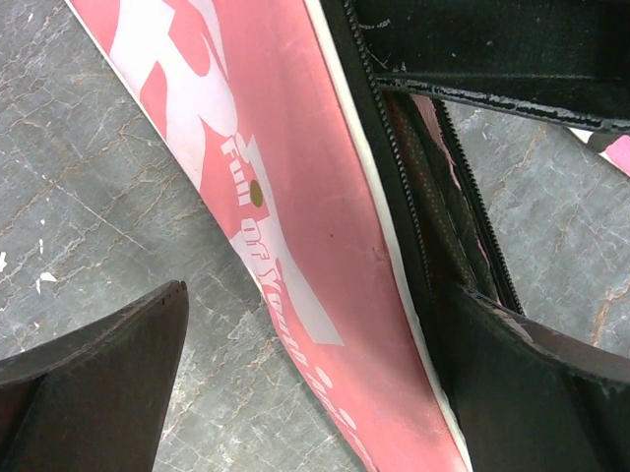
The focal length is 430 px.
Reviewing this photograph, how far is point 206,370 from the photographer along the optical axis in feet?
0.817

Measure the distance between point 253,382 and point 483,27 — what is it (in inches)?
8.78

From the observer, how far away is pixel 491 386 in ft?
0.336

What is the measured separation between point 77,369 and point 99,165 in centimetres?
18.6

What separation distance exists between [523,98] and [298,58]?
0.188 ft

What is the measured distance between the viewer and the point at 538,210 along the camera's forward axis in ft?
0.958

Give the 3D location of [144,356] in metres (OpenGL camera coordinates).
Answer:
(-0.044, -0.031, -0.110)

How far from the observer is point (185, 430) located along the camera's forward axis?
9.71 inches

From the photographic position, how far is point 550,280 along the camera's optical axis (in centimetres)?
29.4

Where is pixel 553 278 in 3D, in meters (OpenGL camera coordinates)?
(0.167, -0.030, -0.294)

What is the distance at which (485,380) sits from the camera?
10.6 centimetres

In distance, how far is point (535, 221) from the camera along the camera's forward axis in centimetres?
29.2

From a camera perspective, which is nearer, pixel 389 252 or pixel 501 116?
pixel 389 252

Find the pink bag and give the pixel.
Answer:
[287,197]

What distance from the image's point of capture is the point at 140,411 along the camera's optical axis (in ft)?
0.351

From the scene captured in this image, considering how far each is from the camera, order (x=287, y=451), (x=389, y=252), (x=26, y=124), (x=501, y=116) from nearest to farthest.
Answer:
(x=389, y=252), (x=26, y=124), (x=287, y=451), (x=501, y=116)

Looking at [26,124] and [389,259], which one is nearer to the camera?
[389,259]

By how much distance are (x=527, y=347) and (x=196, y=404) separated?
21.1 centimetres
